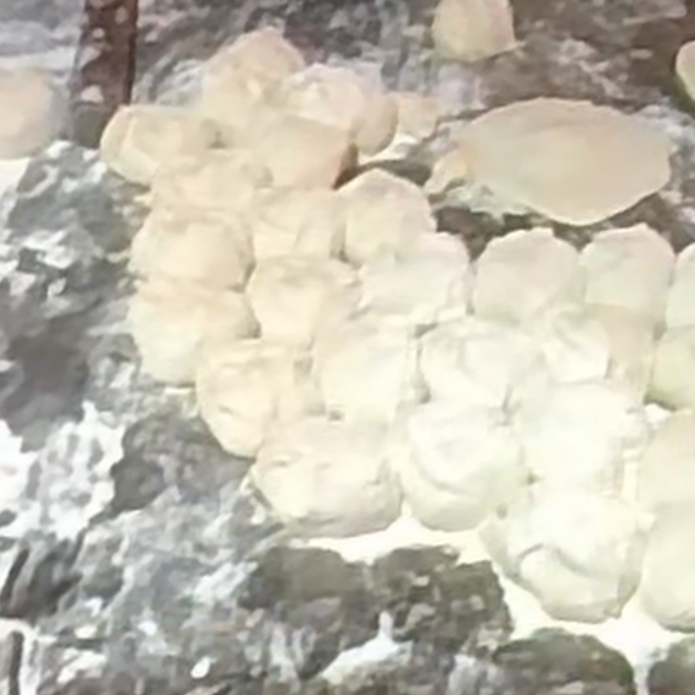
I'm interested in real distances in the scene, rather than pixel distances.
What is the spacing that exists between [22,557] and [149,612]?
0.193ft

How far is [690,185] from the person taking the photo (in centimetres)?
68.2

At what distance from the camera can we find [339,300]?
605 mm

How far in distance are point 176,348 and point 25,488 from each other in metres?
0.080

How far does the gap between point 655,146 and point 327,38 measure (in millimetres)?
214

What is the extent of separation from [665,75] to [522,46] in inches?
3.27

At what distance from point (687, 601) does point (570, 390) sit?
0.323 feet

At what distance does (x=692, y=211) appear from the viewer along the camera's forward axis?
26.36 inches

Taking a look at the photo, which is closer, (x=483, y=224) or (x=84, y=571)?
(x=84, y=571)

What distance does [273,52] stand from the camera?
74.9 centimetres

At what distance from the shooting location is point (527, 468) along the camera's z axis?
0.526m

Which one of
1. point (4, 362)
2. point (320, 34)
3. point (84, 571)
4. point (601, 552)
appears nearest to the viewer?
point (601, 552)

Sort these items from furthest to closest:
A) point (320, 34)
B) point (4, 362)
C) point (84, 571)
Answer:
point (320, 34) > point (4, 362) > point (84, 571)

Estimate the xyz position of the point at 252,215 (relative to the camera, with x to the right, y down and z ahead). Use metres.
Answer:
(-0.043, -0.060, 0.643)

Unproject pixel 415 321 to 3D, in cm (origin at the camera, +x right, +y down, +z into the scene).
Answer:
(2.9, -1.1, 59.5)

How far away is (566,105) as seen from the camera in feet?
2.427

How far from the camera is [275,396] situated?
569mm

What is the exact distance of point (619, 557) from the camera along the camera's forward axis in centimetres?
49.5

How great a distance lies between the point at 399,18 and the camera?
2.657ft

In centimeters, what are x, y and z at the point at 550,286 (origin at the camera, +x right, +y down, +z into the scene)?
(8.6, -2.6, 59.3)

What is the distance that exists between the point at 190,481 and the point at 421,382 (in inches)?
3.88

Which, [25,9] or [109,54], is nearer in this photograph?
[109,54]

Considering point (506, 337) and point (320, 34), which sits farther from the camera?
point (320, 34)
